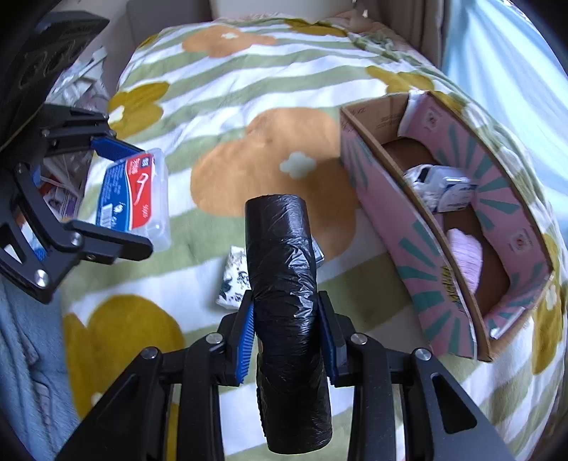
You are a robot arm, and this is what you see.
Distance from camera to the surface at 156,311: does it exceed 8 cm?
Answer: Yep.
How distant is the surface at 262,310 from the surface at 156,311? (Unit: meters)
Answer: Approximately 0.161 m.
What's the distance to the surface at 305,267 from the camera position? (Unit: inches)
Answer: Approximately 4.0 in.
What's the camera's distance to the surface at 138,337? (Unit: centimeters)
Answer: Approximately 17.7 cm.
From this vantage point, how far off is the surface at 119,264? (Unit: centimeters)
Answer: Approximately 20.4 cm.
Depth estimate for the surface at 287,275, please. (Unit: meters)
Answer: Approximately 0.098 m.
